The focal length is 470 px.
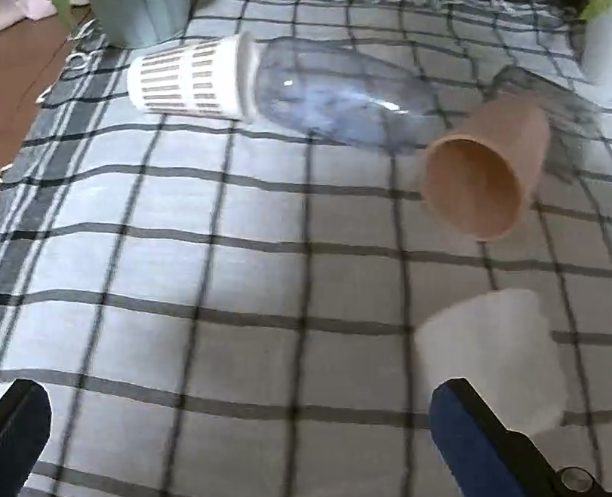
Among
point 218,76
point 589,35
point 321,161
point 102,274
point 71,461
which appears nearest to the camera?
point 71,461

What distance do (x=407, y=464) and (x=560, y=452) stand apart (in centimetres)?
9.1

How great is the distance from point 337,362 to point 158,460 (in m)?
0.11

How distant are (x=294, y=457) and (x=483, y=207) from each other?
195 millimetres

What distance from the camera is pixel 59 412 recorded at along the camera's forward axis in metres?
0.21

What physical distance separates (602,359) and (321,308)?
0.18 meters

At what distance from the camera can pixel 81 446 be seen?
0.20 metres

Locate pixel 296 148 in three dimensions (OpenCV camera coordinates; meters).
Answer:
(-0.006, -0.073, 0.337)

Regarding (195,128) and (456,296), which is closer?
(456,296)

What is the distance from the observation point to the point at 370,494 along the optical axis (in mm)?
200

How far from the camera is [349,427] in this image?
0.722 feet

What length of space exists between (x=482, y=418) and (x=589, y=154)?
37.0cm

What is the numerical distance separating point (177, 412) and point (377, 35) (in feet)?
1.36

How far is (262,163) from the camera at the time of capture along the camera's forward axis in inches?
12.81

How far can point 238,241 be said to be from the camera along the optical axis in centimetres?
28.5

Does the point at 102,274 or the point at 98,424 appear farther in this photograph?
the point at 102,274

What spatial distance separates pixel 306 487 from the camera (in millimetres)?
201

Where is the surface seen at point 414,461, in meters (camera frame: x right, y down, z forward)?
(0.057, 0.105, 0.210)

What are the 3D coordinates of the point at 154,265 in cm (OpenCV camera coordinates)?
(-9.2, 1.0, 27.2)

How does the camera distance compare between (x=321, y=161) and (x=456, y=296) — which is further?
(x=321, y=161)

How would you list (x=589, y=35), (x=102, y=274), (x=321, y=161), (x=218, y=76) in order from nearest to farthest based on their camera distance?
1. (x=102, y=274)
2. (x=218, y=76)
3. (x=321, y=161)
4. (x=589, y=35)

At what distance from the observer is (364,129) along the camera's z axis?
0.31 metres

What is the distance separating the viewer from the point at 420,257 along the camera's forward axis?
285 mm
